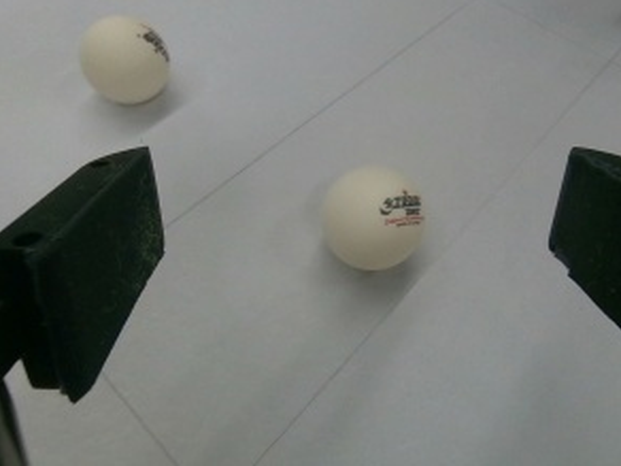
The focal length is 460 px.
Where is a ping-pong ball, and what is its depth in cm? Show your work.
Pixel: (126, 60)
Endpoints: (124, 18), (124, 103)
Apparent size = 103 - 18 = 85 px
True size ~ 3.8 cm
Depth = focal length * true size / apparent size = 460 * 3.8 / 85 = 20.6 cm
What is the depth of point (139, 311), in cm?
17.1
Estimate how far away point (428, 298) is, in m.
0.183
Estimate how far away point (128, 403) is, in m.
0.154
